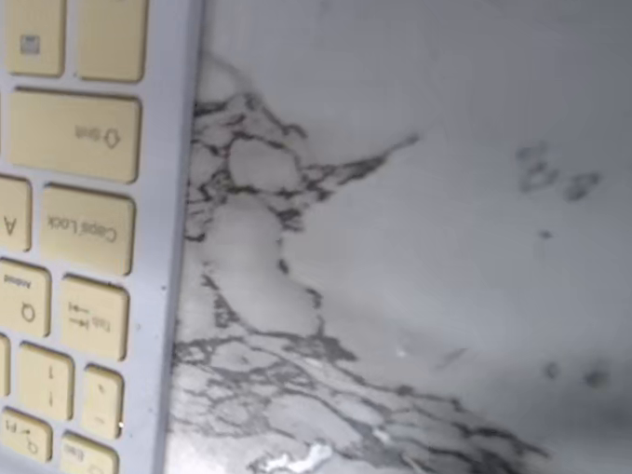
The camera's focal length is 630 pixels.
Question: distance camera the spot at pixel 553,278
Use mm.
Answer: Somewhere near 111 mm.

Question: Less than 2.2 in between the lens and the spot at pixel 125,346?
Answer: no

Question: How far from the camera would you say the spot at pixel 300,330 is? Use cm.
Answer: 12.0 cm from the camera.

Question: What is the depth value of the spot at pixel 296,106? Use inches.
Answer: I'd estimate 4.4 in.

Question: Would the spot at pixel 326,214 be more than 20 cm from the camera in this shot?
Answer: no

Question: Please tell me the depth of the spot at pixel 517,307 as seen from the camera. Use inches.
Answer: 4.4 in from the camera.

